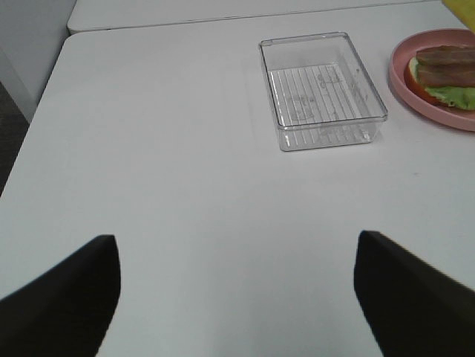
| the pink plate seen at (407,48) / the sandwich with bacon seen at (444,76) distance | 0.093 m |
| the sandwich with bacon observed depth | 0.505 m |
